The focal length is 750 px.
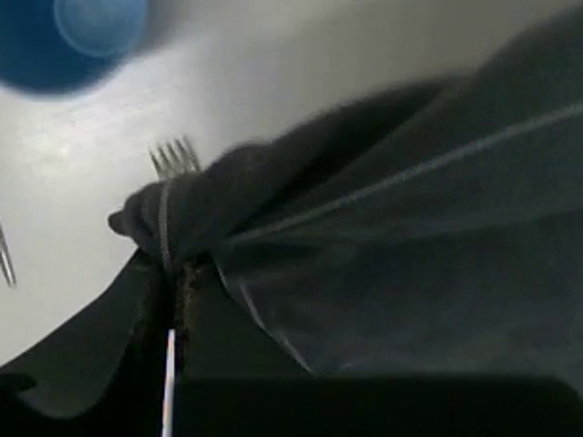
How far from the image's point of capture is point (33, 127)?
17.08 inches

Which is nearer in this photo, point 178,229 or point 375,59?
point 178,229

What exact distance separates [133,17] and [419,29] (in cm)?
16.4

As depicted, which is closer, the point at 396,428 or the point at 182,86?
the point at 396,428

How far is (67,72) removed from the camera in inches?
13.67

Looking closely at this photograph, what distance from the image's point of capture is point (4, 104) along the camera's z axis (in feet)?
1.409

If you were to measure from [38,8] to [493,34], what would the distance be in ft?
0.841

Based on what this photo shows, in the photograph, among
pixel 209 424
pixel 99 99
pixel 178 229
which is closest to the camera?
pixel 209 424

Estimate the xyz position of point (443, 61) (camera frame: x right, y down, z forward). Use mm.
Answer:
(88, -92, 438)

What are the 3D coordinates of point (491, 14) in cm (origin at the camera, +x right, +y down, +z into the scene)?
(11.3, -11.7, 43.2)

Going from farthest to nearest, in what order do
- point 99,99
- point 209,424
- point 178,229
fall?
1. point 99,99
2. point 178,229
3. point 209,424

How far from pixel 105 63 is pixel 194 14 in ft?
0.250

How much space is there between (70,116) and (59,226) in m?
0.069

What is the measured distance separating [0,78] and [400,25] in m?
0.232

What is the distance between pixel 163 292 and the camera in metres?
0.109

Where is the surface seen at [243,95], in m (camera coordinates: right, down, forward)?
(-0.029, -0.073, 0.438)

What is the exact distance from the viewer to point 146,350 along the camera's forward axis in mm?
89

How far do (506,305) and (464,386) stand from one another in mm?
299

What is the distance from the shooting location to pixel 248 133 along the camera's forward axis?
443mm

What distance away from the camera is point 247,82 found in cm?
43.6

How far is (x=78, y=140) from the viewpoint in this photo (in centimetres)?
43.8

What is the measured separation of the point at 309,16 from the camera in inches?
16.89
